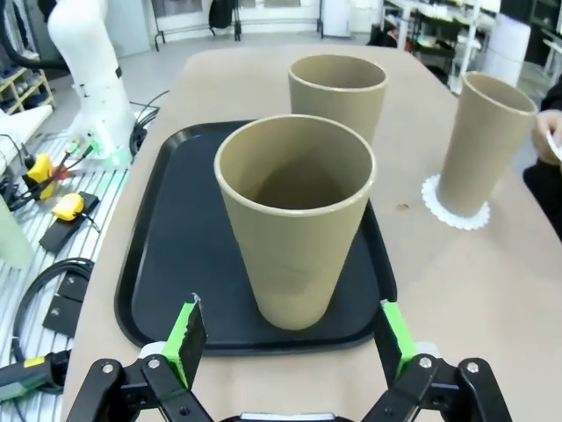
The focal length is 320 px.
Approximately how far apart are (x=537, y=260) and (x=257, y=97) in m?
0.513

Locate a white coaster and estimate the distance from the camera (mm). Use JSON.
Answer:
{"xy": [448, 214], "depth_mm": 349}

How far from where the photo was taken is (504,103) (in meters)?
0.276

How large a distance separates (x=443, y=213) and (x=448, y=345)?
0.166 m

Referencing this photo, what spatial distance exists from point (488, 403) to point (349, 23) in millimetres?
3991

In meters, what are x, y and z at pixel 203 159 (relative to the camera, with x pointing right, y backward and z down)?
(-0.108, -0.422, -0.082)

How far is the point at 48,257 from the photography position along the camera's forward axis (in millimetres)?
492

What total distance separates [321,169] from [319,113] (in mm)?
55

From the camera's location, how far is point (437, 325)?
0.853 feet

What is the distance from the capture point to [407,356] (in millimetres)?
95

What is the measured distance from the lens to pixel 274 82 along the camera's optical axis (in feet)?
1.918

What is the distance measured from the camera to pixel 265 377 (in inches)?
9.30

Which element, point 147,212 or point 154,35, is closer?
point 147,212

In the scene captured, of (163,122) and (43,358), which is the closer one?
(43,358)

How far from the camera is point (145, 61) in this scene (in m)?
3.032

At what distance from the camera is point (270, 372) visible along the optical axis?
239 millimetres

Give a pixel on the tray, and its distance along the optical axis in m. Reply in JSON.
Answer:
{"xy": [168, 255], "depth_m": 0.317}

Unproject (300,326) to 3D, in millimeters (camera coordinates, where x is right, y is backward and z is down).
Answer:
(16, -256, 90)
